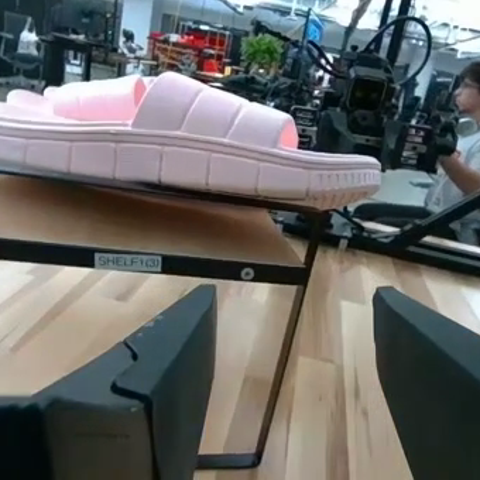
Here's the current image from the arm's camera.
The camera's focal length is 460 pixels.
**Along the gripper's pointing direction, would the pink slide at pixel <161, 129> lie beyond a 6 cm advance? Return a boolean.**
true

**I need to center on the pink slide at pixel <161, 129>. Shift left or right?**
To bring the tool in line with the pink slide at pixel <161, 129>, nudge it left.

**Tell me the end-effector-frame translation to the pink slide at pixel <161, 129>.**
Measured from the fingertips in the gripper's own frame, the pink slide at pixel <161, 129> lies 5.8 cm left, 2.5 cm up and 12.9 cm forward.

